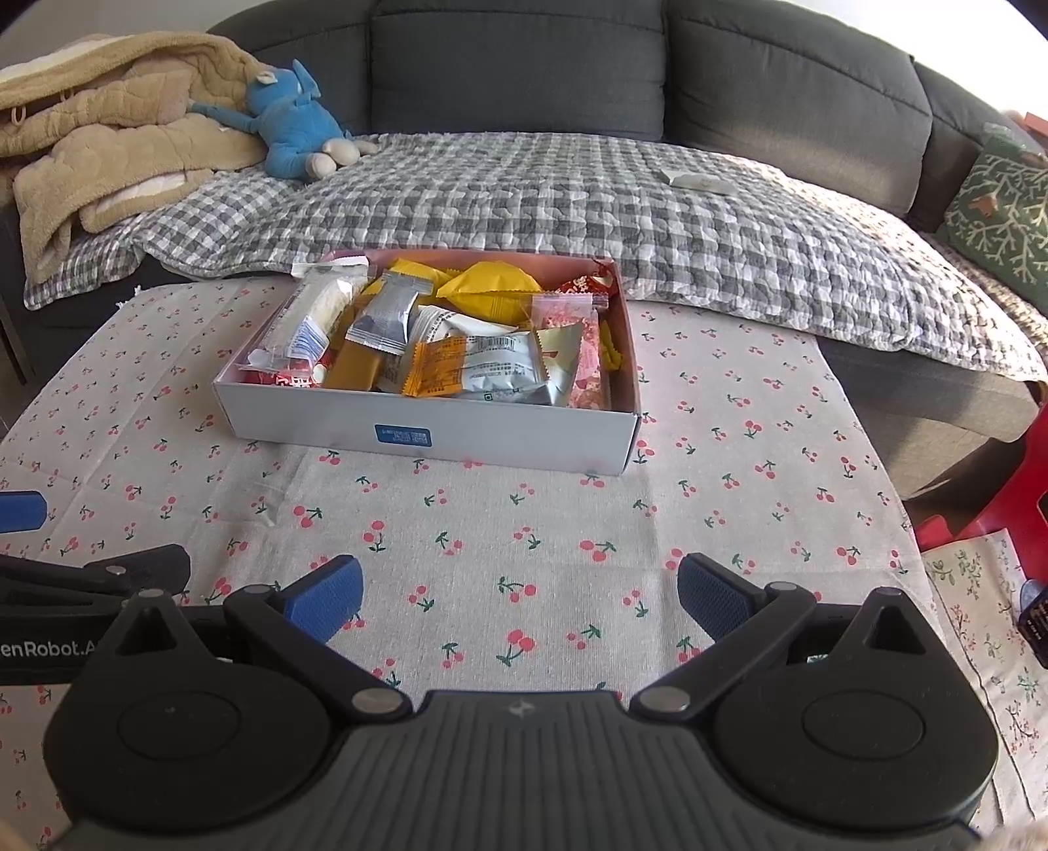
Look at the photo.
<question>What is the longest measurement of the orange-and-white packet? (Unit: centimeters)</question>
<answer>7 cm</answer>
